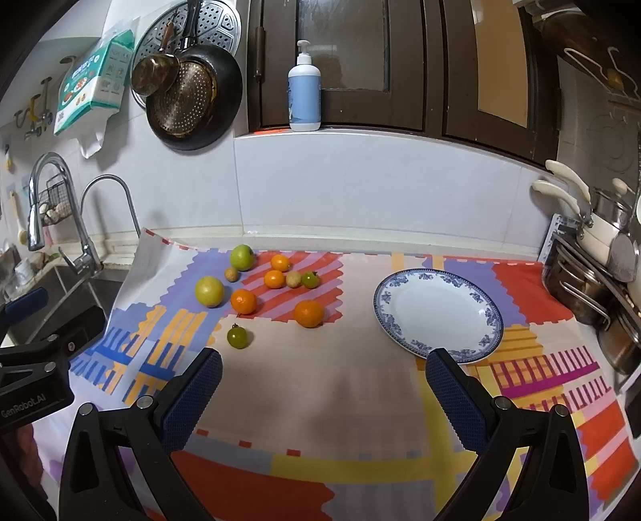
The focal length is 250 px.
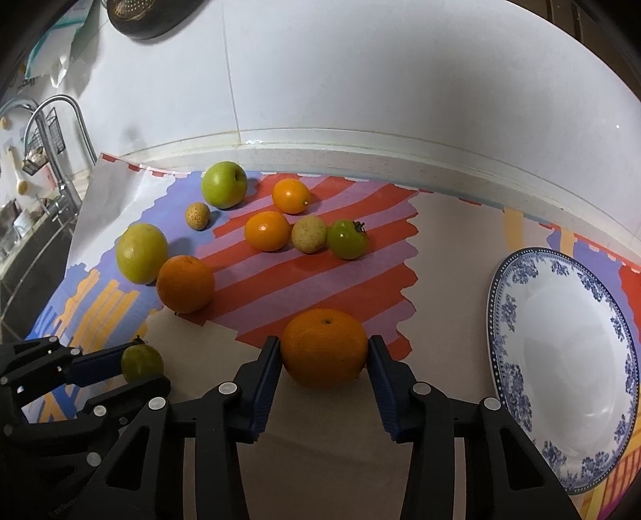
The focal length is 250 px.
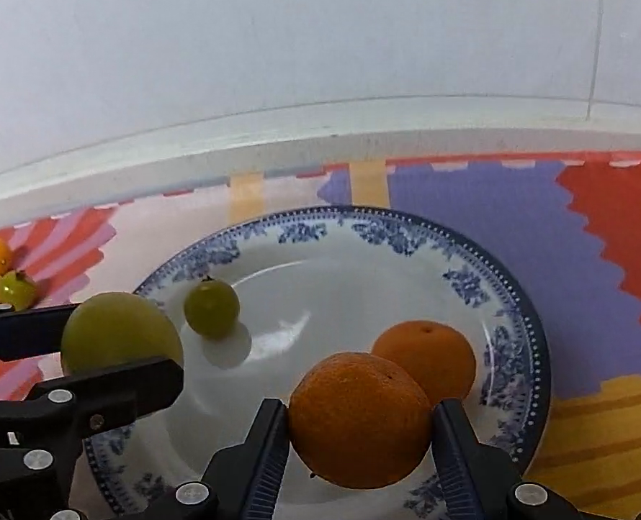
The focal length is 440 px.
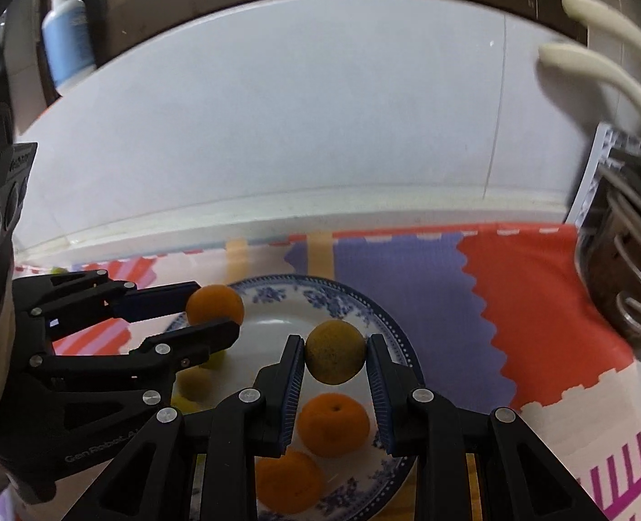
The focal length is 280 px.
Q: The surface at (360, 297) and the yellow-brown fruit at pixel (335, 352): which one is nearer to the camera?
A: The yellow-brown fruit at pixel (335, 352).
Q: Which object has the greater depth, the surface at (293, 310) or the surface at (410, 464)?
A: The surface at (293, 310).
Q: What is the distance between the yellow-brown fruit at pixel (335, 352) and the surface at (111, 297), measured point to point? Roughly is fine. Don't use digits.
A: Thirteen centimetres.
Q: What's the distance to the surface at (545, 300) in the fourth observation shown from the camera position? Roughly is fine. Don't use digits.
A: Twenty centimetres.
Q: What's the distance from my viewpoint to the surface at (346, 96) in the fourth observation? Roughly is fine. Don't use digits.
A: Twenty centimetres.
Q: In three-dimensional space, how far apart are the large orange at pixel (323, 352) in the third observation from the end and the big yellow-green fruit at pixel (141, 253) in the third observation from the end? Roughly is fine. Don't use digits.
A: Fifteen centimetres.
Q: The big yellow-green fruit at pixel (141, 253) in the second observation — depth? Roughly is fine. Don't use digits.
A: Fifteen centimetres.
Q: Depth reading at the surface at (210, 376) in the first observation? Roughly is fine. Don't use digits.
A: Nine centimetres.
